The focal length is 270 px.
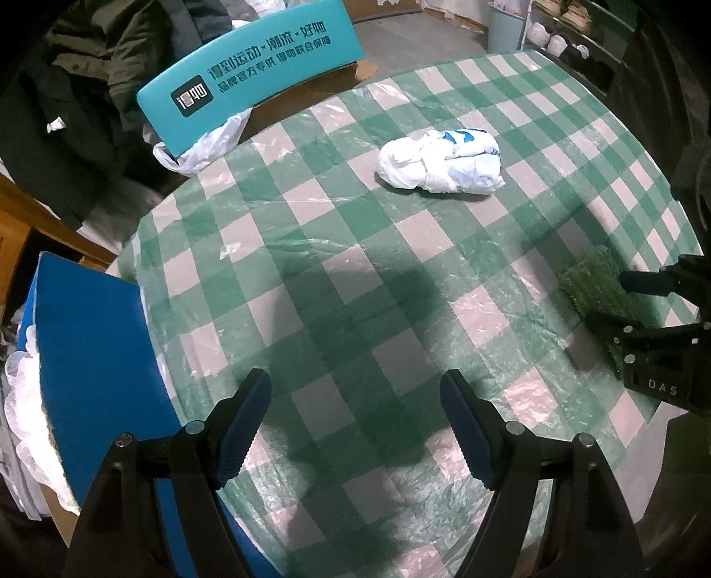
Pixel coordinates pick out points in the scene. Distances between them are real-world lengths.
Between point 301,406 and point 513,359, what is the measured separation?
142 millimetres

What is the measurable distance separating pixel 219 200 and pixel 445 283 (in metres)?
0.191

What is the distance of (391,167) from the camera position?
16.8 cm

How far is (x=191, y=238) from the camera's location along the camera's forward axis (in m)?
0.194

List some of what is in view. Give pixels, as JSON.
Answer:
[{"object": "box", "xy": [93, 351]}]

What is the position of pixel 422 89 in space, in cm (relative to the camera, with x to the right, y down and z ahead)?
(6.8, -20.8, 20.4)

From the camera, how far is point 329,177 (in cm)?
20.1

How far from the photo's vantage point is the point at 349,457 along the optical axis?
0.150 meters

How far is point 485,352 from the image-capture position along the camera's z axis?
16.1 cm

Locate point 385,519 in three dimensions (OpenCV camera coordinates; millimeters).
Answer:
(20, 143, 134)

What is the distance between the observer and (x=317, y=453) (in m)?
0.152

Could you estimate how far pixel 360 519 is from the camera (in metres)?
0.135

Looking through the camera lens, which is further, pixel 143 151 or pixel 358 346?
pixel 143 151

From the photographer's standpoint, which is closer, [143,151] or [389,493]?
[389,493]

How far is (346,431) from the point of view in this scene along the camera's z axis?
156mm

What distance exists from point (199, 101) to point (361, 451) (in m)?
0.452

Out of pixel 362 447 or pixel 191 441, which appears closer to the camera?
pixel 191 441

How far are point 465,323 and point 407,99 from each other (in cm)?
21.0
